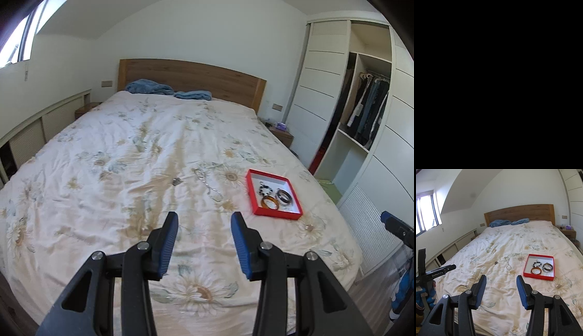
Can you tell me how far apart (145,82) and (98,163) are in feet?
4.077

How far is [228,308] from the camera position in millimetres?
240

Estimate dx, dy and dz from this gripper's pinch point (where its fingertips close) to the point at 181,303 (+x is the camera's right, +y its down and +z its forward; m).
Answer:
(-0.047, 0.223, 0.108)

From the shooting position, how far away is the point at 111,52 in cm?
128.8

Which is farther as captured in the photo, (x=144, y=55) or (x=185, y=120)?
(x=144, y=55)

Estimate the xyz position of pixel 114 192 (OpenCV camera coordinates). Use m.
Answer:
(-0.281, 0.056, 0.433)

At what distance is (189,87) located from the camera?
1702 millimetres

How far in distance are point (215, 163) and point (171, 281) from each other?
51.2 centimetres

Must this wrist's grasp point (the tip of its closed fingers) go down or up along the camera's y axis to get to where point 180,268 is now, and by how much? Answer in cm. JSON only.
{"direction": "down", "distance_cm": 17.9}

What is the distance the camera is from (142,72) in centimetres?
152.0

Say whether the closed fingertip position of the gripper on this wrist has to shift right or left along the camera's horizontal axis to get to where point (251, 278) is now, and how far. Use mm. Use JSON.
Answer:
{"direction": "right", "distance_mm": 22}

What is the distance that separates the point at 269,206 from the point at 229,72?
1.760m

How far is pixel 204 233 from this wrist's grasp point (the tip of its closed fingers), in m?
0.304

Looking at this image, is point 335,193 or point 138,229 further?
point 335,193

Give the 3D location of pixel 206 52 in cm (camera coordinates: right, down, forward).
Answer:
(2.0, -146.5, 149.9)

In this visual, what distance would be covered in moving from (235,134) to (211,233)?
0.804 meters

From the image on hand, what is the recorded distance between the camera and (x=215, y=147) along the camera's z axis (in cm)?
81.4

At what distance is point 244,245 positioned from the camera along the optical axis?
7.9cm

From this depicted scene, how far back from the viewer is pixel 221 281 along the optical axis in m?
0.288

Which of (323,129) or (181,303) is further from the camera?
(323,129)

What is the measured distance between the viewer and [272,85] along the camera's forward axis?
70.38 inches

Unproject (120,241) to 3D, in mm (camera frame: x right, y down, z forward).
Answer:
(-195, 155, 306)

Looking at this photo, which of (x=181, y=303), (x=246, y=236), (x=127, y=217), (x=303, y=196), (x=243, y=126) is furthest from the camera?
(x=243, y=126)

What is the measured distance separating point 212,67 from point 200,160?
4.996 feet

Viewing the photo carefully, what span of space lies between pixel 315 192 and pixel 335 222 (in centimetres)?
19.5

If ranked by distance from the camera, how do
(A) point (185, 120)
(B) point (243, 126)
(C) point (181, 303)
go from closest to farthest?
(C) point (181, 303) → (A) point (185, 120) → (B) point (243, 126)

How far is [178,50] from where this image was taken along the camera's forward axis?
1450 mm
